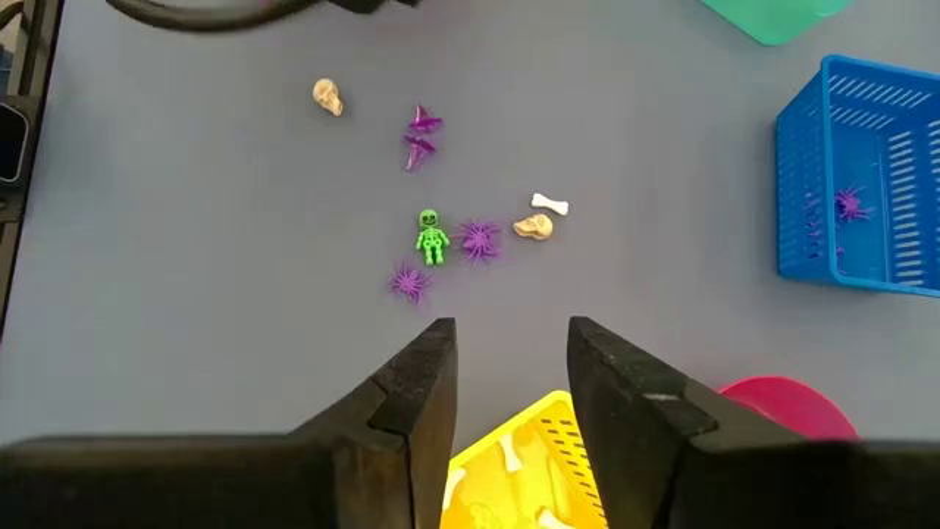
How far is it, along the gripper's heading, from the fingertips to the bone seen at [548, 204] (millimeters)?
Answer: 218 mm
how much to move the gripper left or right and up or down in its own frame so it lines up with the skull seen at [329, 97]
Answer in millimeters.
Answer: left: 102 mm, then up: 47 mm
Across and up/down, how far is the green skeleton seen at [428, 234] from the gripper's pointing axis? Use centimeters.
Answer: left: 3.8 cm, then down: 3.3 cm
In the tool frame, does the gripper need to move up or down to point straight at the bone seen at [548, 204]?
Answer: down
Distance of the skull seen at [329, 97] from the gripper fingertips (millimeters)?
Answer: 254 mm
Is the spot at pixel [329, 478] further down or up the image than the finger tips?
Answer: down
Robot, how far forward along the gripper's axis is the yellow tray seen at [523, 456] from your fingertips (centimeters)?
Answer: 13.5 cm
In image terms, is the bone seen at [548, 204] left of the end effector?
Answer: no
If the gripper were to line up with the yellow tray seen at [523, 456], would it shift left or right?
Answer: right
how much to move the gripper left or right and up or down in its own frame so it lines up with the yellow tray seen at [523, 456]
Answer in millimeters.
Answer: right: 21 mm, then down: 156 mm
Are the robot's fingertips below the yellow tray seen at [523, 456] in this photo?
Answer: no
